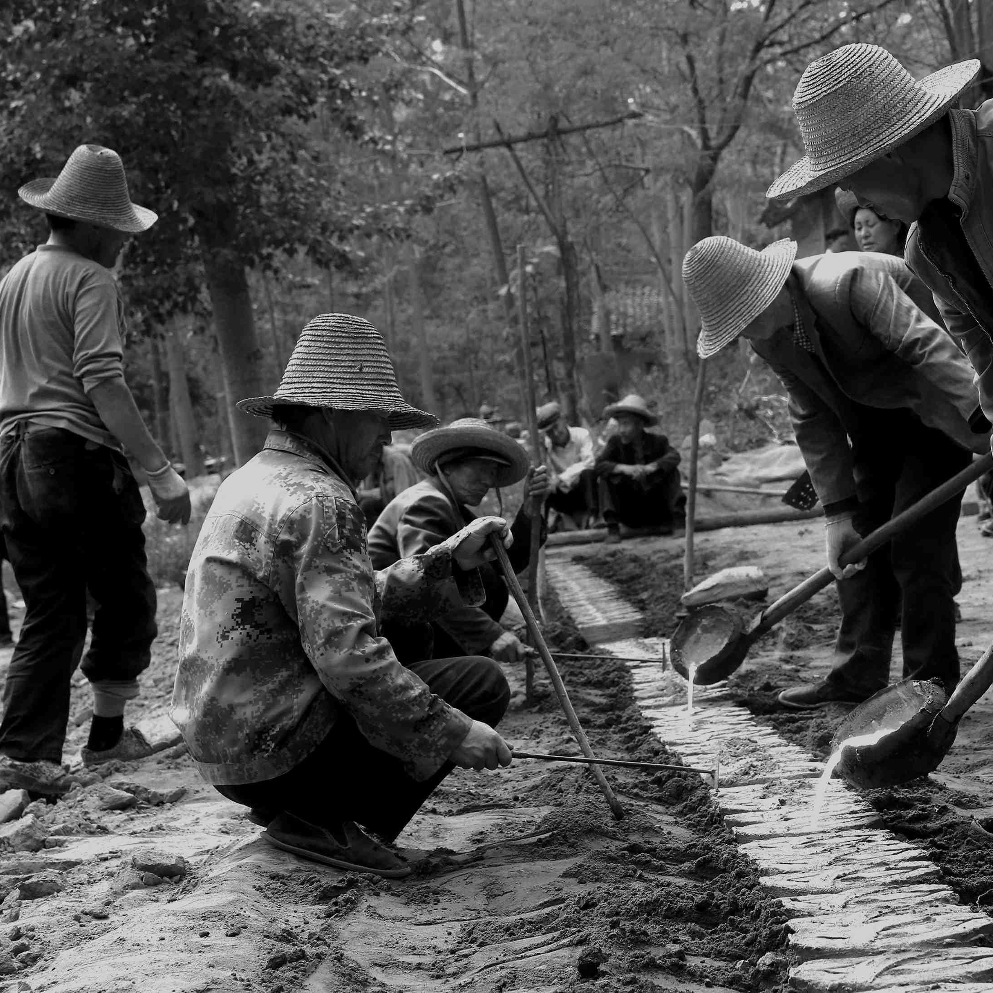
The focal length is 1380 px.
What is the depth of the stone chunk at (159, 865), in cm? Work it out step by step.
Opposite edges: (131, 855), (188, 871)
Actual span ≈ 15.6 cm
Span in the image = √((188 − 131)² + (871 − 855)²) = 59 px
Distance = focal length × actual span / span in the image = 1380 × 15.6 / 59 = 364.9 cm
